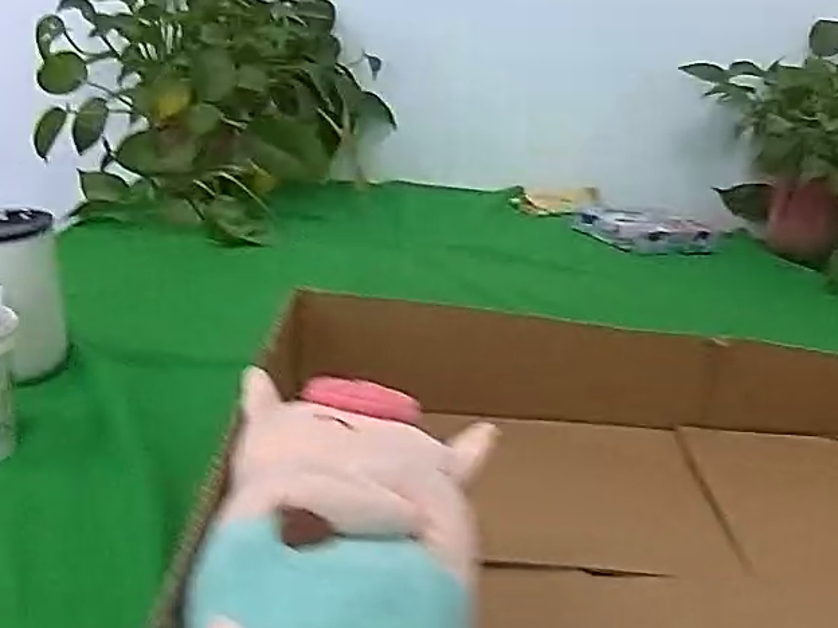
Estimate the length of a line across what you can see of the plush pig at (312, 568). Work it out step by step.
Real span: about 8.8 cm
Opposite edges: (198, 553), (472, 591)
Apparent span = sqrt((472 - 198)^2 + (591 - 553)^2) = 277 px
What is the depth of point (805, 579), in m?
0.42
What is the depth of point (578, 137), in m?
1.21
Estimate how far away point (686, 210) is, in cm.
127.6
